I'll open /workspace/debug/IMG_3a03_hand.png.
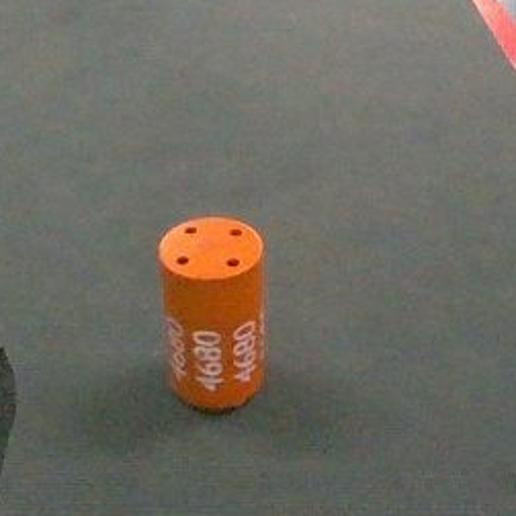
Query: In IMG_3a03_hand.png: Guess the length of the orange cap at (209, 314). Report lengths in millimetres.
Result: 87
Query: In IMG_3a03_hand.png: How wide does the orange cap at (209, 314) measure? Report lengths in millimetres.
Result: 43
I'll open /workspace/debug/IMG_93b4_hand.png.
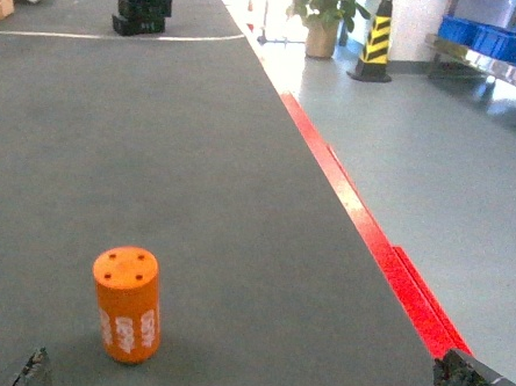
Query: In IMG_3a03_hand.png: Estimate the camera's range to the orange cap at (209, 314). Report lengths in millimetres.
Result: 340
